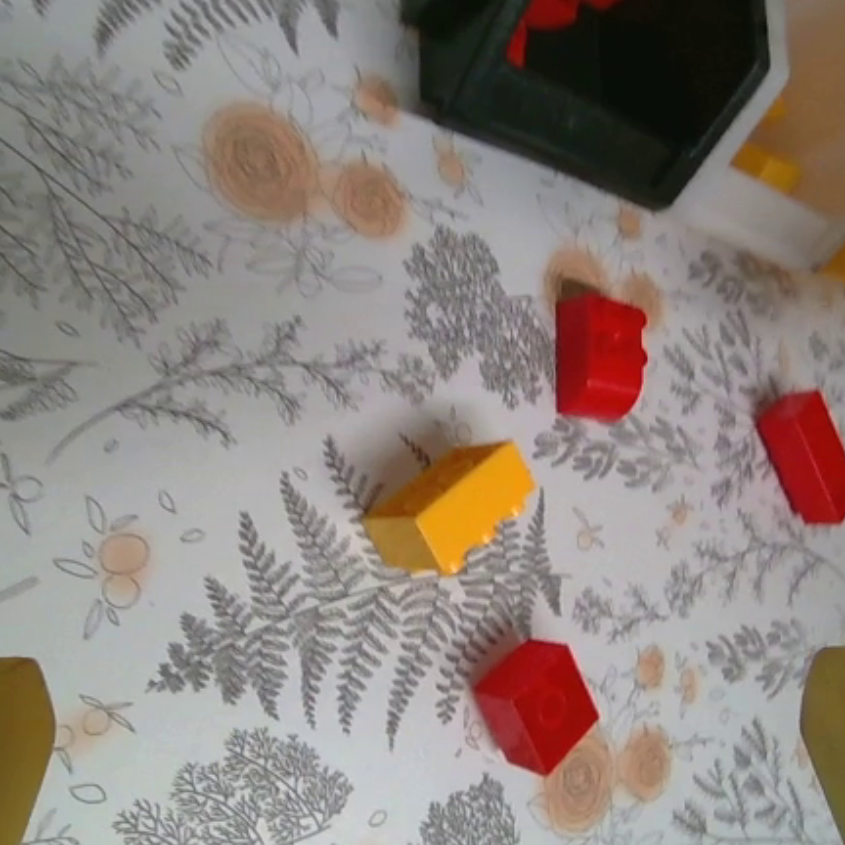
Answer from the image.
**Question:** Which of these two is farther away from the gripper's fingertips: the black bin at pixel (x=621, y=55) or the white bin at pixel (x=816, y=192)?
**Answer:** the white bin

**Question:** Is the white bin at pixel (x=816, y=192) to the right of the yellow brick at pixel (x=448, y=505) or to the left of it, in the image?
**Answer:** right

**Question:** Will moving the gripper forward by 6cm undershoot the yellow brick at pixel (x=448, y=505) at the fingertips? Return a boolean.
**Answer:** true

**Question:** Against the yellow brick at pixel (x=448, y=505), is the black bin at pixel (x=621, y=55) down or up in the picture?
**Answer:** up

